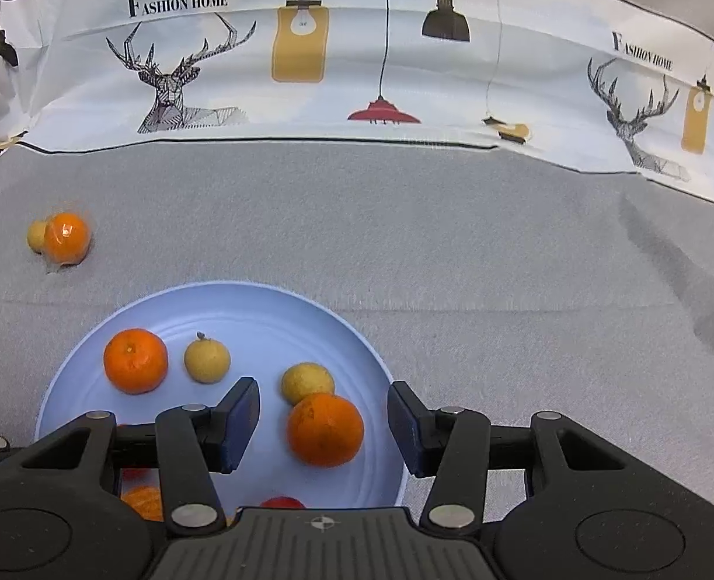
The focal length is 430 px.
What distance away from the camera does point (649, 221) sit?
0.36m

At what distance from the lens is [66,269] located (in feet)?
0.93

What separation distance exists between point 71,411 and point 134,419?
0.04m

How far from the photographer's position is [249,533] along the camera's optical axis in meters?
0.05

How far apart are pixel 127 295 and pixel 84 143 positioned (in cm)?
24.5

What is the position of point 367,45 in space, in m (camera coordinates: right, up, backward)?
(0.016, 0.280, -0.446)

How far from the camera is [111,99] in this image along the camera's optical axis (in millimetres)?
443

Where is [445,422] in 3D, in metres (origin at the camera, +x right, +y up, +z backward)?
(0.022, -0.032, -0.101)

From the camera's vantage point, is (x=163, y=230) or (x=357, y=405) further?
(x=163, y=230)

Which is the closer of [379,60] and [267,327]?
[267,327]

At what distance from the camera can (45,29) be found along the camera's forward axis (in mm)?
380

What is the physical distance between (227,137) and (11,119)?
0.35m

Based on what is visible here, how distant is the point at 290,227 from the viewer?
334 millimetres

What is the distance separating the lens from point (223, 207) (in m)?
0.34

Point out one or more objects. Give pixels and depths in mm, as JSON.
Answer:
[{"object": "yellow fruit", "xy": [307, 383], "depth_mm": 225}, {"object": "light blue plate", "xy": [234, 316], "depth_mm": 263}]

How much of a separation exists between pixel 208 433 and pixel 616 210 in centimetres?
42.7

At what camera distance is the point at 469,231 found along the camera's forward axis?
1.139ft

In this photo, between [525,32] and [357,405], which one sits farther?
[525,32]
